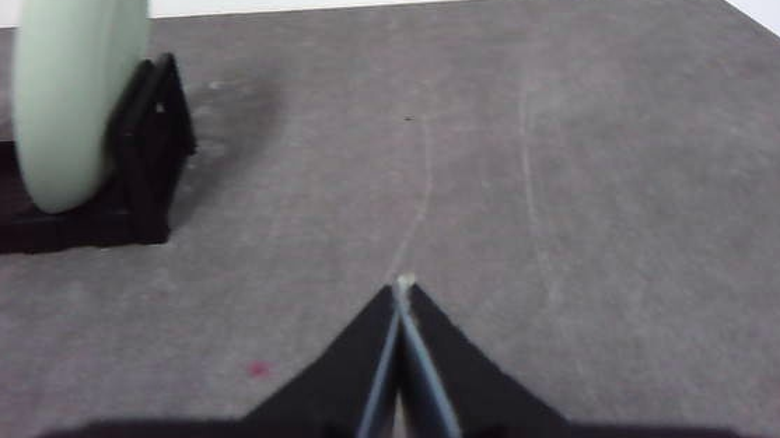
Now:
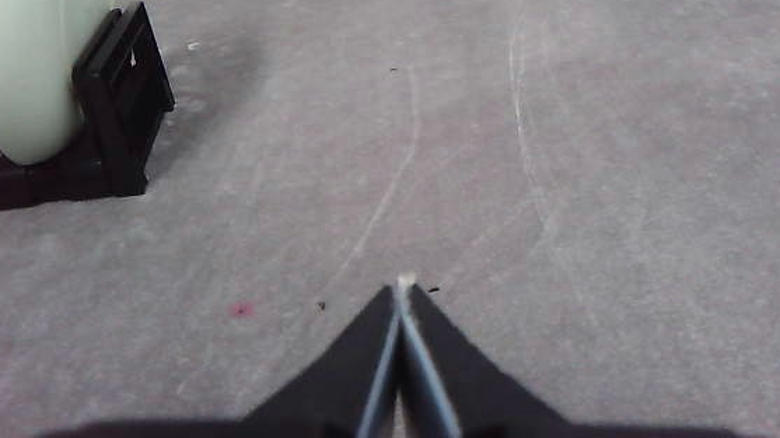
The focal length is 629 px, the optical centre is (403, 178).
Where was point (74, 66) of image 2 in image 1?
[108, 121]
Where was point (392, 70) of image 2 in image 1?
[407, 120]
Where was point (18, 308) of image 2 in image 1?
[47, 357]
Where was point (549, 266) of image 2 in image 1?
[552, 336]
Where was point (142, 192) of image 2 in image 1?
[164, 240]
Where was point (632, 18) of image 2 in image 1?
[640, 75]
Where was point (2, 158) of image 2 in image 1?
[32, 206]
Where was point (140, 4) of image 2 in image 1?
[169, 56]
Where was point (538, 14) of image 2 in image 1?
[549, 66]
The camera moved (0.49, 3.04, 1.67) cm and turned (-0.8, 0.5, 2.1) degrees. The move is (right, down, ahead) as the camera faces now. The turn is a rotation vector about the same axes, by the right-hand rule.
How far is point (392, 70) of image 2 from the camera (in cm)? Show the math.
Same point in image 1: (407, 120)
Lens distortion: small
With the camera's turn undone = (407, 120) rotated by (0.8, -0.5, -2.1) degrees = (399, 111)
Disparity in y = 111 - 70 = 41 px
Pixels from centre = 111 - 178 = -67 px
Depth = (focal length × move down - pixels from centre × move ahead) / disparity = (629 × 3.04 - (-67) × 1.67) / 41 = (1912.16 - (-111.89)) / 41 = 2024.05 / 41 = 49.4 cm
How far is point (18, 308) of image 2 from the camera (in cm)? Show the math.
Same point in image 1: (47, 357)
Lens distortion: small
With the camera's turn undone = (47, 357) rotated by (0.8, -0.5, -2.1) degrees = (48, 361)
Disparity in y = 361 - 308 = 53 px
Pixels from centre = 361 - 178 = 183 px
Depth = (focal length × move down - pixels from centre × move ahead) / disparity = (629 × 3.04 - 183 × 1.67) / 53 = (1912.16 - 305.61) / 53 = 1606.55 / 53 = 30.3 cm
